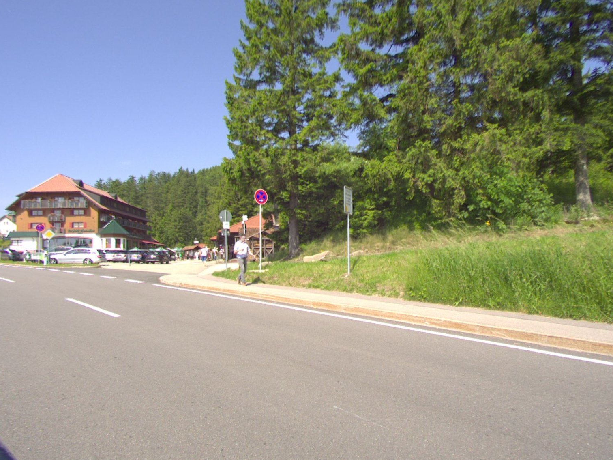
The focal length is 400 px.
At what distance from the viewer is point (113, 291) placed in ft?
43.7

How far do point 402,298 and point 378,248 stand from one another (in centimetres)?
848

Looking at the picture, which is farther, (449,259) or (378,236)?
(378,236)

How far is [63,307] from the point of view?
388 inches

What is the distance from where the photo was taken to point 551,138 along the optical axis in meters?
16.5

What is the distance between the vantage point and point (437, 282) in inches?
400

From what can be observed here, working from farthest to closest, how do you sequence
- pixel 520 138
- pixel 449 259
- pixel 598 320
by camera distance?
pixel 520 138 → pixel 449 259 → pixel 598 320

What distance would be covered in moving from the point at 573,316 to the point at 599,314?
1.37ft

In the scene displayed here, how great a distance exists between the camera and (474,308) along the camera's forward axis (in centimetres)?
897

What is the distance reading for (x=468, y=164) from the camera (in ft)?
56.7

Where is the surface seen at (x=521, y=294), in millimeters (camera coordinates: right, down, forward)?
(4592, 1336, 8671)

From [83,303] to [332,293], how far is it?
682 centimetres

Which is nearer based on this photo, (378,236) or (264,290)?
(264,290)

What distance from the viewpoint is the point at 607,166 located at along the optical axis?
87.2ft

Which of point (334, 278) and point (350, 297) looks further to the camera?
point (334, 278)

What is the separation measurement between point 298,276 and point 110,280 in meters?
9.40

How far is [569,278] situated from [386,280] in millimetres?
4494

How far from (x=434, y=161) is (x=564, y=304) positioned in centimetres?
1013

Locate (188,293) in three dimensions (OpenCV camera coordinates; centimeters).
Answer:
(-372, 195, 1268)

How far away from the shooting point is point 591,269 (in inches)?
314

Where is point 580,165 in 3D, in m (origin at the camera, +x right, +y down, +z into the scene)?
(12.23, -2.79, 18.17)

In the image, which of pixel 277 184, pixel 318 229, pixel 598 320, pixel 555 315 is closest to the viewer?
pixel 598 320

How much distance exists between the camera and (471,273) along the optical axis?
373 inches
